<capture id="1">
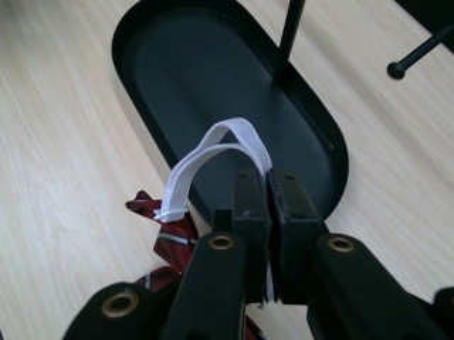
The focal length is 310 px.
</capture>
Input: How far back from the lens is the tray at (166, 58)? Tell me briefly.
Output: It's 34.3 cm away.
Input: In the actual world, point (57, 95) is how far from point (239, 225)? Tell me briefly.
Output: Somewhere around 32.6 cm.
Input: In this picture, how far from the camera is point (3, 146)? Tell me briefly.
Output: I'd estimate 30.9 cm.
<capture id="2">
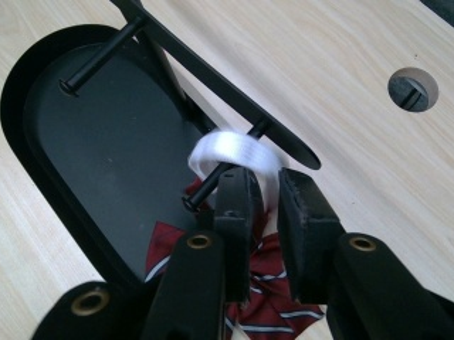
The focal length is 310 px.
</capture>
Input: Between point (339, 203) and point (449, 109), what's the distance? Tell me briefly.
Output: My estimate is 14.6 cm.
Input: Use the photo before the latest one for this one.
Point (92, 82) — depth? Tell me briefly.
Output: It's about 33.5 cm away.
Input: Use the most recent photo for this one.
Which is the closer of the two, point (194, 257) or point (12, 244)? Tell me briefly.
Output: Point (194, 257), I think.
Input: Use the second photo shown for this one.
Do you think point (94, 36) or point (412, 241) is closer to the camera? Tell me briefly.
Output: I'd say point (412, 241).
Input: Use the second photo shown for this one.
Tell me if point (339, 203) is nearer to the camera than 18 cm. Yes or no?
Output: No
